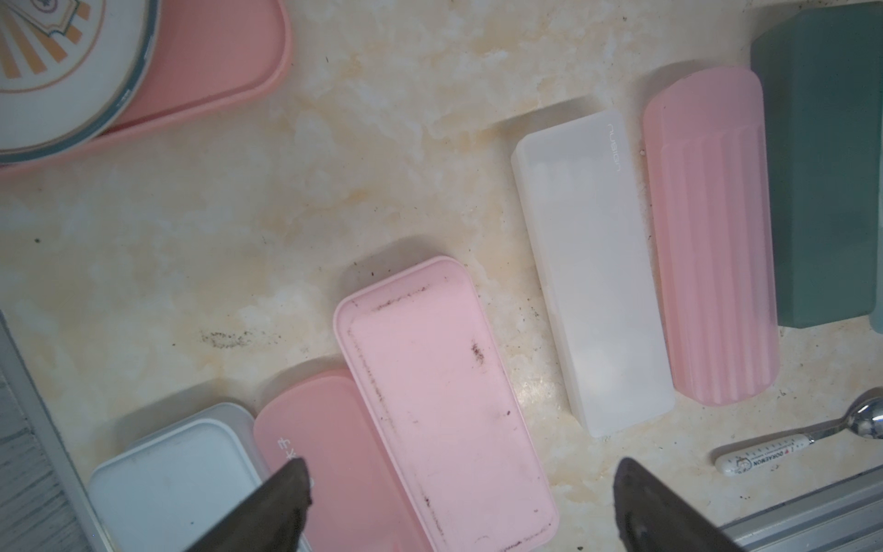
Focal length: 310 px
> Say left or right: where is the gripper relative to the pink case @ (703, 117) in the picture?
Options: left | right
left
> Is the robot hand farther right than the green case @ (817, 58)?
Options: Yes | No
No
> Looking at the photo, should the gripper move up or down to decrease its distance from the pink case @ (703, 117)?
Options: up | down
up
